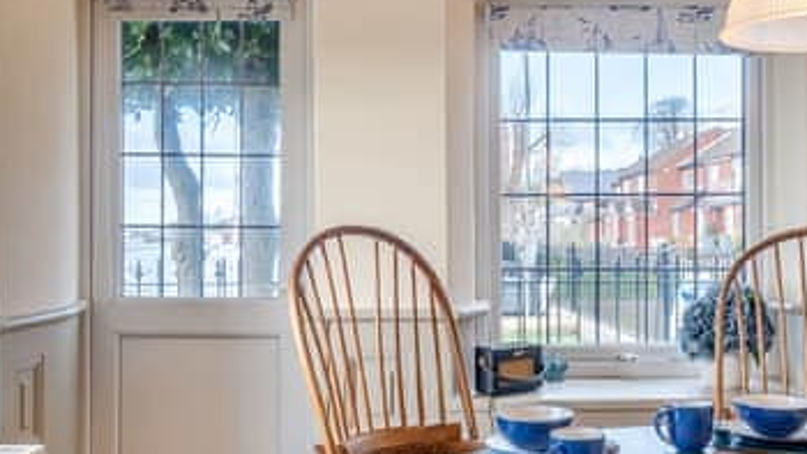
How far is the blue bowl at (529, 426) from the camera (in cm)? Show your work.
Endpoints: (494, 422), (572, 422)
Real size ~ 15.6 cm
Size in pixels = 572 - 494 = 78 px
Focal length ~ 870 px
Distance = focal length * real size / size in pixels = 870 * 15.6 / 78 = 174.0 cm
